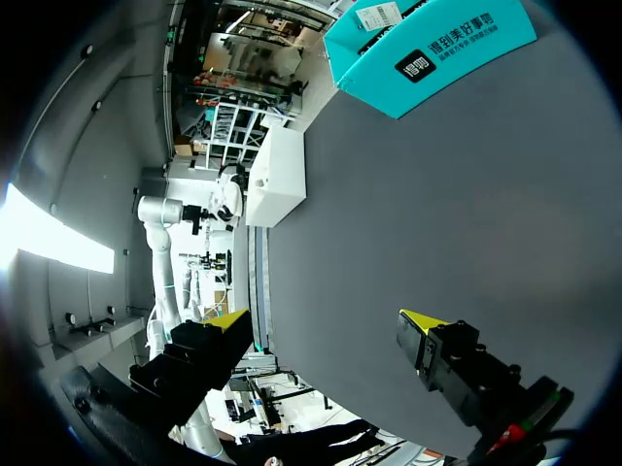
Please report how much more distance separates the camera from the point at (230, 274) than from the point at (378, 90).
A: 2.11 m
B: 3.45 m
C: 5.64 m
Answer:
B: 3.45 m
the point at (390, 367) or the point at (193, 288) nearer to camera
A: the point at (193, 288)
B: the point at (390, 367)
Answer:
B: the point at (390, 367)
Estimate depth: the point at (371, 144).
A: 0.22 m
B: 0.43 m
Answer:
B: 0.43 m
